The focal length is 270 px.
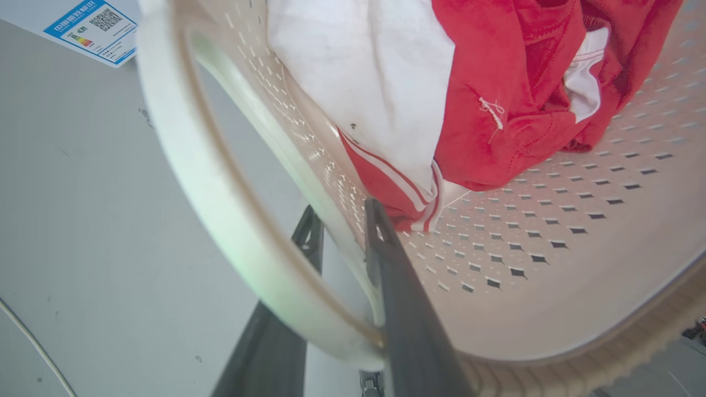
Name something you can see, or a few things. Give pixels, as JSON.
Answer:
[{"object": "white handle", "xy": [209, 181]}]

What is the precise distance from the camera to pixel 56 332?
39.1 cm
